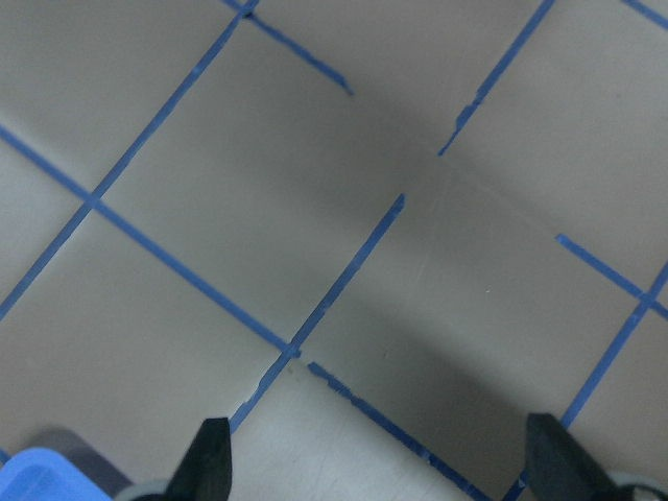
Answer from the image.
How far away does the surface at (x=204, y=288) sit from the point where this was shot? The camera is 458 millimeters from the surface at (x=204, y=288).
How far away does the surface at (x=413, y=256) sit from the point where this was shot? The camera is 460 millimeters from the surface at (x=413, y=256).
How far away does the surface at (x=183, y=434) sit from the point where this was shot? The camera is 445 millimeters from the surface at (x=183, y=434).
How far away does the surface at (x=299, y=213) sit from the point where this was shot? The camera is 465 millimeters from the surface at (x=299, y=213).
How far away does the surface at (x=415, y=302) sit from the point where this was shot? The camera is 455 millimeters from the surface at (x=415, y=302).
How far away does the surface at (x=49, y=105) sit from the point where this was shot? The camera is 478 millimeters from the surface at (x=49, y=105).
